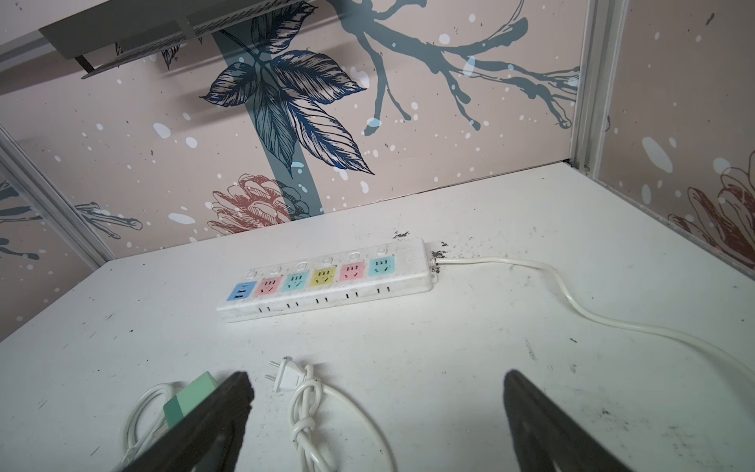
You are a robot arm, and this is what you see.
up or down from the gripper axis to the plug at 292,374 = down
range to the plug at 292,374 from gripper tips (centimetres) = 20.6
